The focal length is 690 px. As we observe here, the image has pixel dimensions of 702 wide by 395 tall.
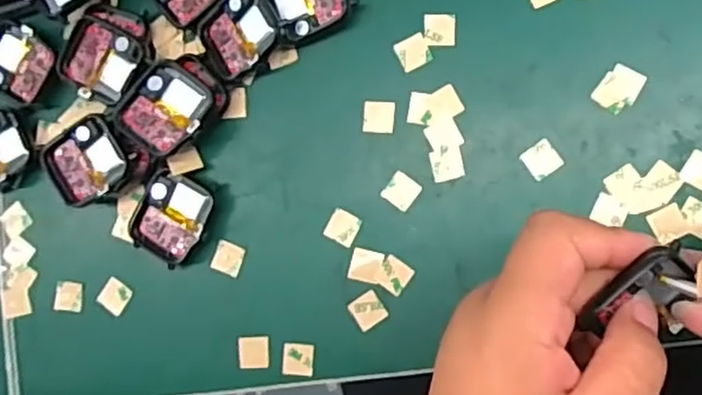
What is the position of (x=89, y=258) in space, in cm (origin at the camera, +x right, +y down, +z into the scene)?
(-13.4, 3.1, 38.8)

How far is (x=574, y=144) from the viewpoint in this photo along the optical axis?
31.2 cm

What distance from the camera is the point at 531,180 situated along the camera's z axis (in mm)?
318

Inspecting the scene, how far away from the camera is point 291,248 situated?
356 millimetres

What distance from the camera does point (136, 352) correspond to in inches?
14.97

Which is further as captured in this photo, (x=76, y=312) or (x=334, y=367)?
(x=76, y=312)

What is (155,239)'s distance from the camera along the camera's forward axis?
36.9 centimetres

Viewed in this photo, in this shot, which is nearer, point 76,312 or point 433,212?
point 433,212

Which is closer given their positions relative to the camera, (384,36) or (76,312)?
(384,36)

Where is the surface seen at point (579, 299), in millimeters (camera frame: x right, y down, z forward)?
(86, 38, 248)

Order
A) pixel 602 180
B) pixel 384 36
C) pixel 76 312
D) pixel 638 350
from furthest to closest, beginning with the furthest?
1. pixel 76 312
2. pixel 384 36
3. pixel 602 180
4. pixel 638 350

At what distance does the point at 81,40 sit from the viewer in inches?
14.60

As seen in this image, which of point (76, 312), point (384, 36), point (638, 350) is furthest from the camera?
point (76, 312)

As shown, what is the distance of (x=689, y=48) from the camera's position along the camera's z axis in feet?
0.974

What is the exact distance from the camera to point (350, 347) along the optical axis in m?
0.347

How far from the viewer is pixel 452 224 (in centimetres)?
33.1

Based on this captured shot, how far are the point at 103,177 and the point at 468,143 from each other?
0.185 meters

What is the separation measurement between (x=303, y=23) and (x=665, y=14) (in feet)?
0.575

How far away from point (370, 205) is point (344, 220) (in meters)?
0.015

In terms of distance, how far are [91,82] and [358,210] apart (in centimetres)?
15.1

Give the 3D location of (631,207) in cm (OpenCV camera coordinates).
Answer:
(13.1, 0.5, 30.4)

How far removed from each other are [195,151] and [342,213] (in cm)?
8.4

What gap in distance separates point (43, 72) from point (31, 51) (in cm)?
1.2
